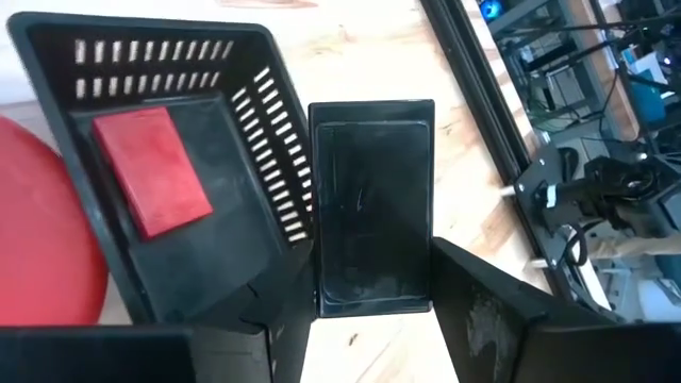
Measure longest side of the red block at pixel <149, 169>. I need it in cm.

I make the red block at pixel <149, 169> about 6.1cm.

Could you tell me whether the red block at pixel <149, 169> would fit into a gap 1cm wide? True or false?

false

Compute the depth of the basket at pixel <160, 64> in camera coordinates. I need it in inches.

It's 6.8in away.

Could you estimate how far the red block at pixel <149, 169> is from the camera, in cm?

That's 16.7cm.

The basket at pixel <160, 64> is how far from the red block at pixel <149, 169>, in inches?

roughly 2.1in

